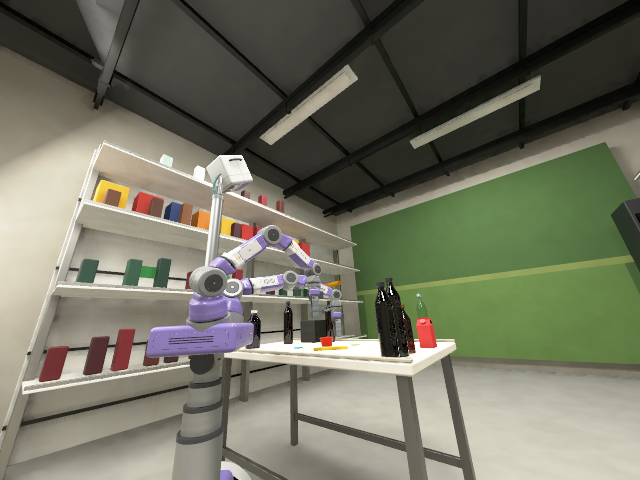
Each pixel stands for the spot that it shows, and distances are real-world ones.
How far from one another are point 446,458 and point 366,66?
3.829m

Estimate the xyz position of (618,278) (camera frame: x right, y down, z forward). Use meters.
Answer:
(4.238, 0.547, 3.287)

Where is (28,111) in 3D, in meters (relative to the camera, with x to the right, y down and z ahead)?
(-3.278, -1.445, 2.604)

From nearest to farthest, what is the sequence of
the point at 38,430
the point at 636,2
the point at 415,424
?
the point at 415,424
the point at 38,430
the point at 636,2

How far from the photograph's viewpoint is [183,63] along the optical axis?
2838mm

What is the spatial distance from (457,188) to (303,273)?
152.46 inches

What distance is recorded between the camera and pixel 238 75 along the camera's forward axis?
9.867 ft

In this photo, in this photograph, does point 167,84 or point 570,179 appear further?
point 570,179

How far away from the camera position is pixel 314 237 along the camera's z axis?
465.9 centimetres

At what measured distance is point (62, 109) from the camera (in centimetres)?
283.3

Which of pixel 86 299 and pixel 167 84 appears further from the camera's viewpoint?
pixel 167 84

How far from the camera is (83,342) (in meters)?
2.121

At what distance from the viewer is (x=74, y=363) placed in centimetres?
204.9

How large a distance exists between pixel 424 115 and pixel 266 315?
3.991 m

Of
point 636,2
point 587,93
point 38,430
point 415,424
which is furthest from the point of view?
point 587,93

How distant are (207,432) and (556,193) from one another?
5.571 m

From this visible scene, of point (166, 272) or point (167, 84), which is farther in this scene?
point (167, 84)

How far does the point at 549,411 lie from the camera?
2252 millimetres

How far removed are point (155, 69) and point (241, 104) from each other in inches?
41.11

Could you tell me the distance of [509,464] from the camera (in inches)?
59.27

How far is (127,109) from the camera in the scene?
3.390 metres

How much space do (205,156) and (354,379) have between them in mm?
4663

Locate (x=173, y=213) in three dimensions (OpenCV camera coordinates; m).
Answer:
(-1.642, -0.297, 2.594)
